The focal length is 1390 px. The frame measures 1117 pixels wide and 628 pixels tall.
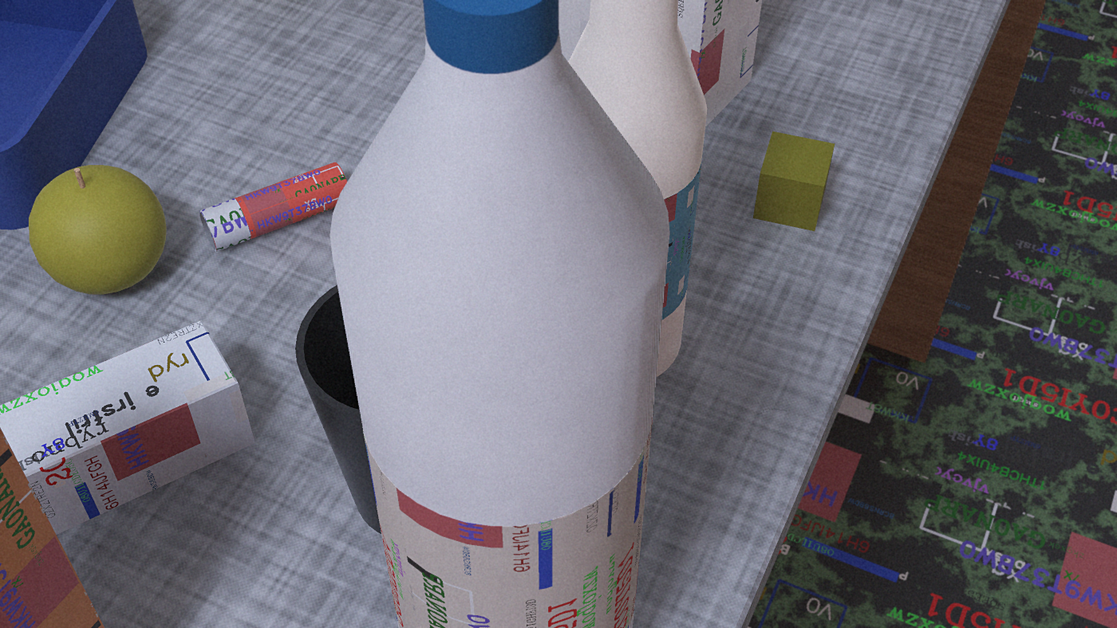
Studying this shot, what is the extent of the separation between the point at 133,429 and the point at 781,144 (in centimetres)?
32.9

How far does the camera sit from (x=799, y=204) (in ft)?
2.200

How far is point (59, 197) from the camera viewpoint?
618 mm

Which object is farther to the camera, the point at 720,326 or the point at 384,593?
the point at 720,326

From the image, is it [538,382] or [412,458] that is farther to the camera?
[412,458]

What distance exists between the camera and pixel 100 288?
24.80 inches

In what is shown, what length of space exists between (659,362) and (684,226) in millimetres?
81

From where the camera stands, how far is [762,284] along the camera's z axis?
0.658 metres

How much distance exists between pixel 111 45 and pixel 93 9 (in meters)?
0.052

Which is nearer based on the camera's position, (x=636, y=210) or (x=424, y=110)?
(x=424, y=110)

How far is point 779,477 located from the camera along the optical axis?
58.9cm

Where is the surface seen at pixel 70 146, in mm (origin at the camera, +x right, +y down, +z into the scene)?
(-243, -84, 695)

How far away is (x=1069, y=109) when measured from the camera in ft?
5.984

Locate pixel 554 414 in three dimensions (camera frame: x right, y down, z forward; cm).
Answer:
(-0.1, 2.6, 35.6)

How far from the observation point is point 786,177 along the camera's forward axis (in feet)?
2.169

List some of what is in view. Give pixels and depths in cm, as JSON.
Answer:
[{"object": "battery", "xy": [273, 206], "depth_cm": 66.5}]

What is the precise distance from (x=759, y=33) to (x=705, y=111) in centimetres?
26.8

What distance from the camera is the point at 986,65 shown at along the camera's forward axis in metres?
1.243
